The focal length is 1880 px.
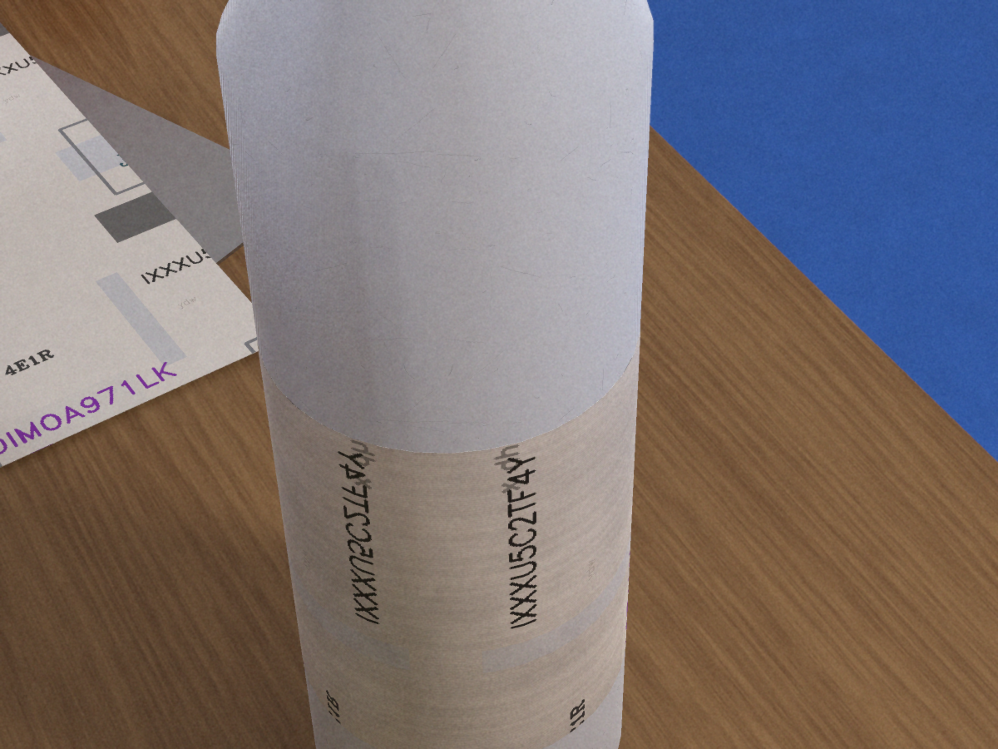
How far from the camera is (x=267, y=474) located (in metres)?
0.61

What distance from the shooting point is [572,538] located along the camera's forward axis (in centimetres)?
43.5

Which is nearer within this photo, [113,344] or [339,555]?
[339,555]

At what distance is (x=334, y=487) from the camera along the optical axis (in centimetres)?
42.0

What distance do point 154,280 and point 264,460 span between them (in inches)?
3.95

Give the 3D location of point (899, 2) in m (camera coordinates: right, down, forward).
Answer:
(0.475, -0.441, 2.233)

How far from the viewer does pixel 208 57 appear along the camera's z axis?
783 mm

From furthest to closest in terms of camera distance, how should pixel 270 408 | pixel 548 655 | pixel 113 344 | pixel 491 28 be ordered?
pixel 113 344, pixel 548 655, pixel 270 408, pixel 491 28

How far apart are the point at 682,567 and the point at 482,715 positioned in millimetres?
131

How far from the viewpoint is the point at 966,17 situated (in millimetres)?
2206

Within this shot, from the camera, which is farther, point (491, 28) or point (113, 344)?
point (113, 344)

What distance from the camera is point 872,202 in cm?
196.1

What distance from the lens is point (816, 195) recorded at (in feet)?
6.46

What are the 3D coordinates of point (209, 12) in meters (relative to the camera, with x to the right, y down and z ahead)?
(-0.124, -0.155, 0.808)

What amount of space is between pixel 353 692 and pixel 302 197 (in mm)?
158

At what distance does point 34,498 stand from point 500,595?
22.6 centimetres

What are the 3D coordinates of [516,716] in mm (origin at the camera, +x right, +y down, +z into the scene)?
(4, 85, 469)

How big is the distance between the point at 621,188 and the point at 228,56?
3.22 inches

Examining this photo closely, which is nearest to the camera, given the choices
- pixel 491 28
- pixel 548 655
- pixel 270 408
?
pixel 491 28

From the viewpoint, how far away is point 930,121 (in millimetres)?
2060

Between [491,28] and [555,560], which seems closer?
[491,28]

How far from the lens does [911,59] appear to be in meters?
2.15

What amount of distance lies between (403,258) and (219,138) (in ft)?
1.30
